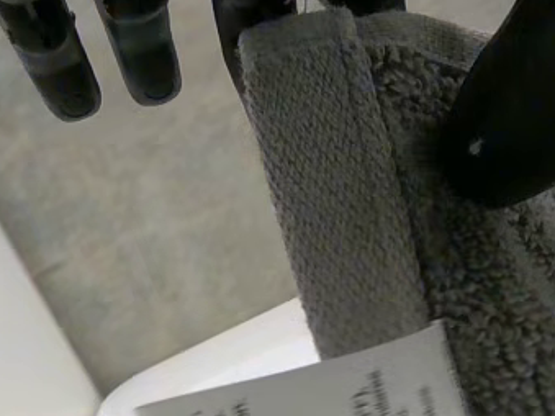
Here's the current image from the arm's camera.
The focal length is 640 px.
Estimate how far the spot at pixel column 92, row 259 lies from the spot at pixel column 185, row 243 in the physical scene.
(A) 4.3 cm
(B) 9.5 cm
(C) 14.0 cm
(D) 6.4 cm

(B) 9.5 cm

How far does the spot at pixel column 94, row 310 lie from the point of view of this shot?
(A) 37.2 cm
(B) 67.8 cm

(B) 67.8 cm

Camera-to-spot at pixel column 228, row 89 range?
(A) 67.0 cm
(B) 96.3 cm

(A) 67.0 cm

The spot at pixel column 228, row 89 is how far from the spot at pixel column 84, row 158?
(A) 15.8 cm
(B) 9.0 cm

(A) 15.8 cm

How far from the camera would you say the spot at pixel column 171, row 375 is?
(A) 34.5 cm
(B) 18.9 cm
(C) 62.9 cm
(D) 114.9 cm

(C) 62.9 cm

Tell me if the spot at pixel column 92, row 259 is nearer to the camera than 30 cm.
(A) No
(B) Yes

(A) No

